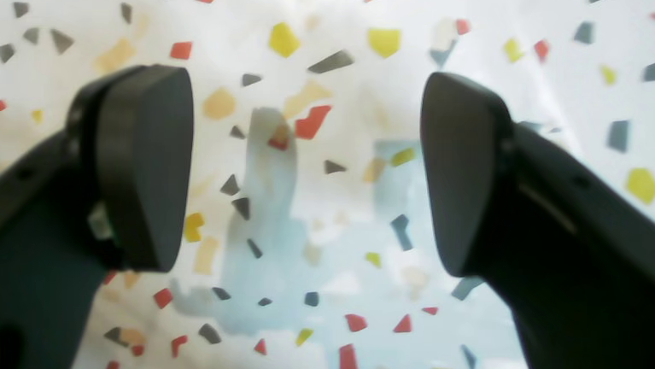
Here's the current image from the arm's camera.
The nearer to the camera, of the point at (435, 275) and the point at (101, 175), is the point at (101, 175).
The point at (291, 193) sits 186 mm from the camera.
From the camera's viewpoint, the closer of the point at (465, 336) and the point at (590, 26) is the point at (590, 26).
From the look of it, the point at (228, 220) is 191 mm from the camera.
The estimated distance from the point at (228, 220) to the point at (435, 275) is 86 mm.
The real-world distance between the point at (590, 26) and the point at (291, 193) is approximately 123 mm.
Along the camera's viewing axis, the point at (72, 47) is 175 mm out.
